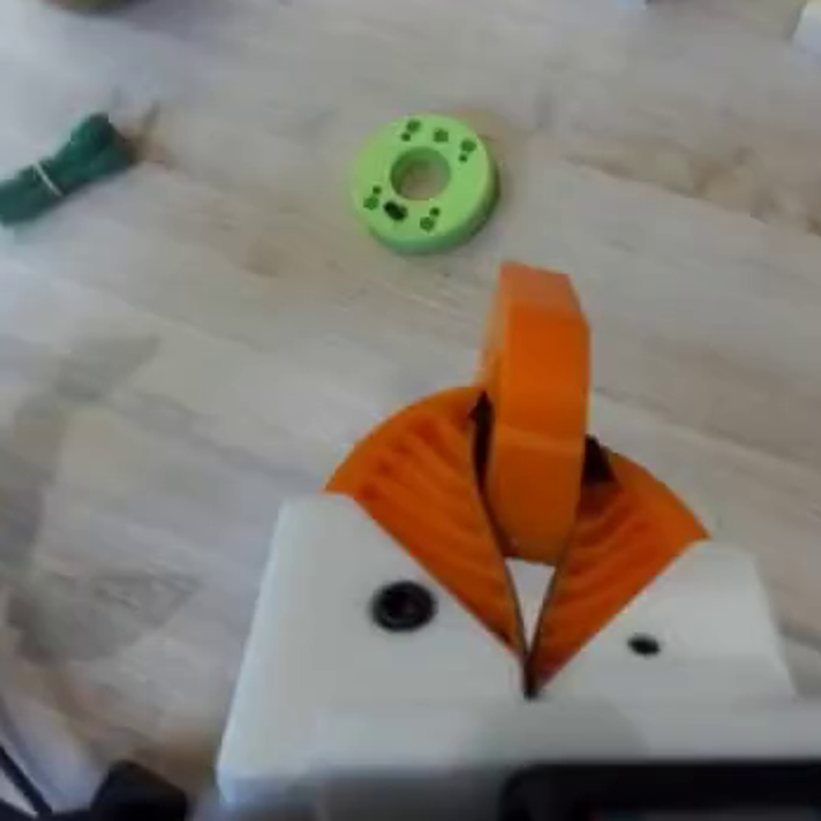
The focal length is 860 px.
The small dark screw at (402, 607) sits 142 mm from the camera.
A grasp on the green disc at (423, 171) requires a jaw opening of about 88 mm.
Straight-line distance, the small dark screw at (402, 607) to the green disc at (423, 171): 438 mm.
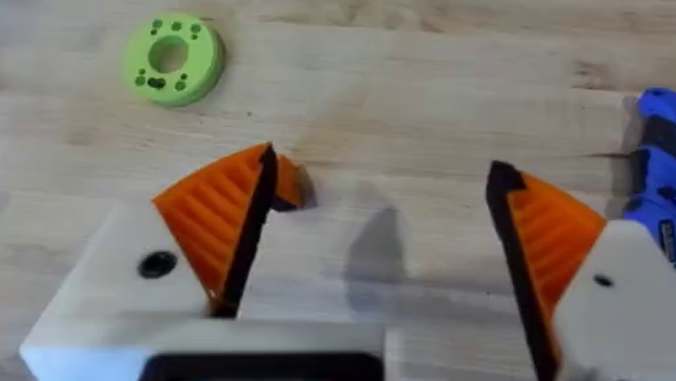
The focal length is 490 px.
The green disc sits 433 mm from the camera.
